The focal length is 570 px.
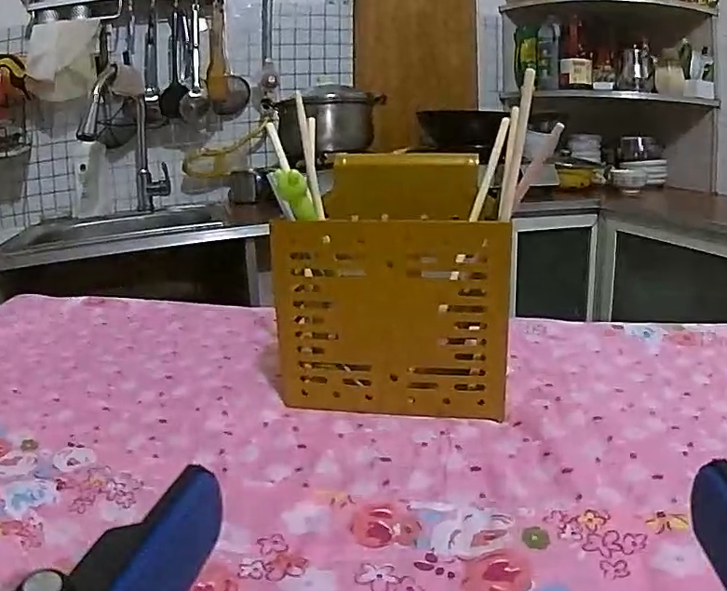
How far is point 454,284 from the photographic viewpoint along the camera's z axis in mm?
344

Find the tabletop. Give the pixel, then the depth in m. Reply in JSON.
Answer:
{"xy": [545, 432], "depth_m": 0.332}

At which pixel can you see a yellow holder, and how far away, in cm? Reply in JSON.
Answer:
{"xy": [392, 315], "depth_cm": 35.8}

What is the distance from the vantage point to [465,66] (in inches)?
70.29

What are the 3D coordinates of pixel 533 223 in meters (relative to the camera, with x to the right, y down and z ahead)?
(0.417, -0.178, 1.365)

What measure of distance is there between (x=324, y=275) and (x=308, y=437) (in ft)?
0.332

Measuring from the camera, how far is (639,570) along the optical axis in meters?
0.209

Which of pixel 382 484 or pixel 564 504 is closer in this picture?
pixel 564 504

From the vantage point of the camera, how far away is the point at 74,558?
23.3 cm

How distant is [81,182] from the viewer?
145.8 centimetres

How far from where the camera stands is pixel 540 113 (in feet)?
6.233

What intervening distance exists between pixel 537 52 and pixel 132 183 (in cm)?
137.3

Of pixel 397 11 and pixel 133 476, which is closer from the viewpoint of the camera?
pixel 133 476

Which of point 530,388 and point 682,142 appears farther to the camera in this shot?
point 682,142

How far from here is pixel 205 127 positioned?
158.4cm

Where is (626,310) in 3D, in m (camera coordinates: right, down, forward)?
(0.689, 0.039, 1.398)

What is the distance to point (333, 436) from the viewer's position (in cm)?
34.8

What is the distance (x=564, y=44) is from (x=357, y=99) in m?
0.831

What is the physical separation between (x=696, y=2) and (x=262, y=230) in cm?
162.1
